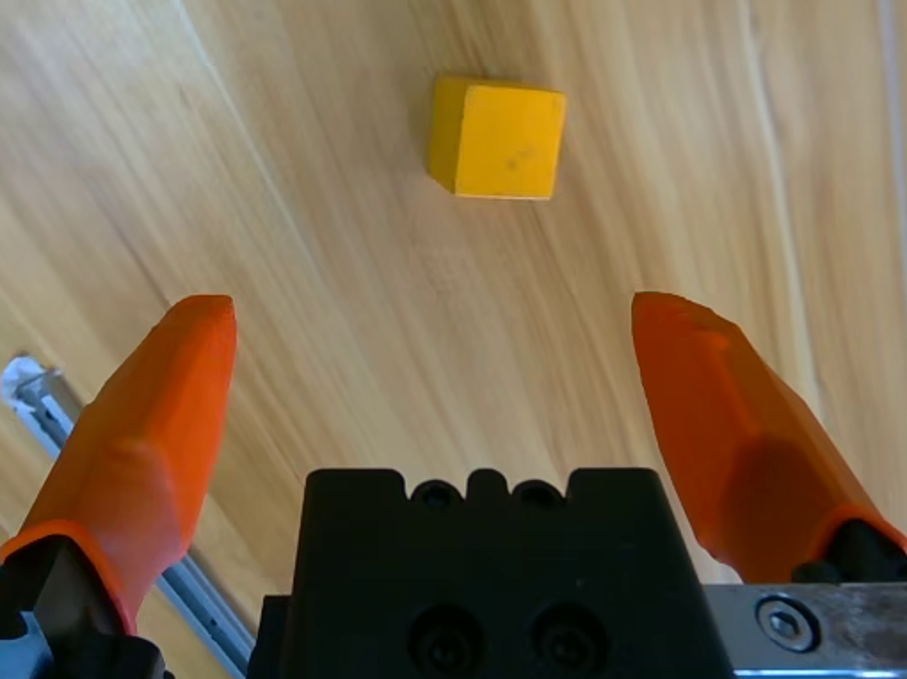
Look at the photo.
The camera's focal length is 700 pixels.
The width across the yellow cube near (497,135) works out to 5.0 centimeters.
